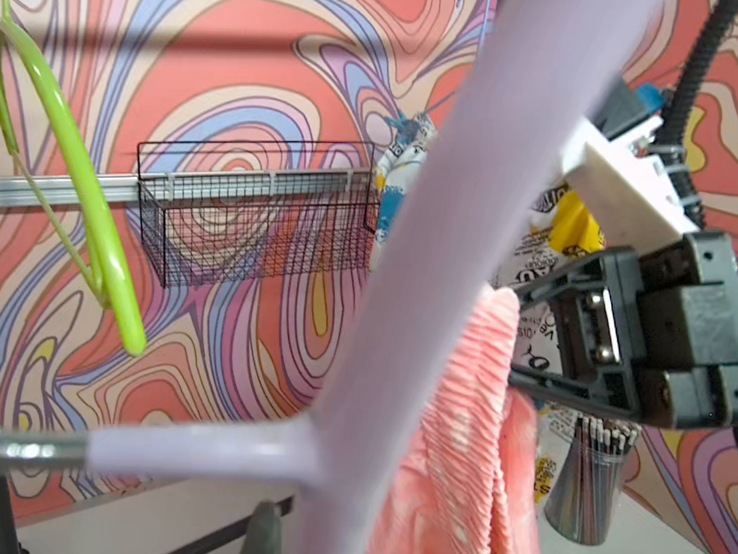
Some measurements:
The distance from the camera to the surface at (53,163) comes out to 0.576 meters.
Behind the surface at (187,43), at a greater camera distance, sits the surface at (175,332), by 0.117 meters.
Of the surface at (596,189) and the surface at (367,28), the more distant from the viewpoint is the surface at (367,28).
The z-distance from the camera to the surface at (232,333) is 0.802 meters.
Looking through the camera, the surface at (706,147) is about 0.823 meters away.
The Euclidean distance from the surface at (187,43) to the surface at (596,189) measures 0.568 meters.
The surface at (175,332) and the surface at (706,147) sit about 0.834 meters from each other.
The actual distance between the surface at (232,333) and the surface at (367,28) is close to 0.499 meters.
